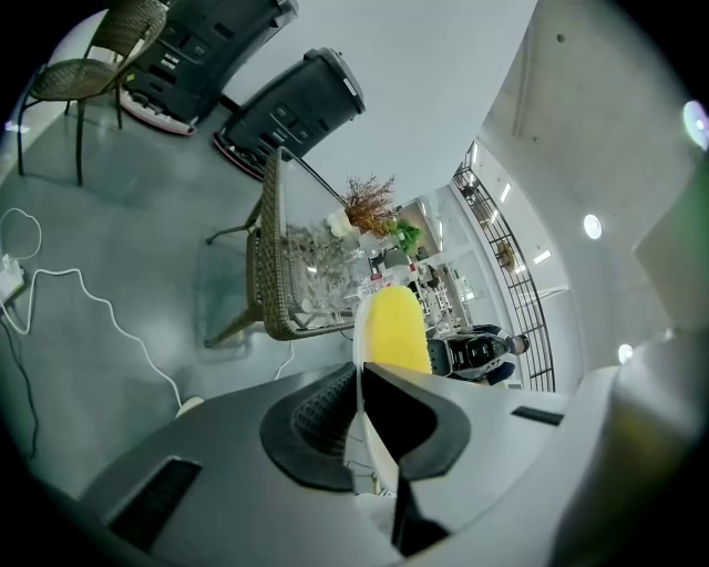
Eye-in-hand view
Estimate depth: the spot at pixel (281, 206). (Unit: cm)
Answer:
about 41.2 cm
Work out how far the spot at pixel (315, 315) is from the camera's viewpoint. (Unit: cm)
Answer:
about 40.6 cm
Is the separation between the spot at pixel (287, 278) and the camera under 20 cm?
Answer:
no
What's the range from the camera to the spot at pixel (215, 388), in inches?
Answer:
about 21.8 in
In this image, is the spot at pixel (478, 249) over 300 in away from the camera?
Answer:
no
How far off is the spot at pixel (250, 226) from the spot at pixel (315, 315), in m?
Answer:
about 0.555 m
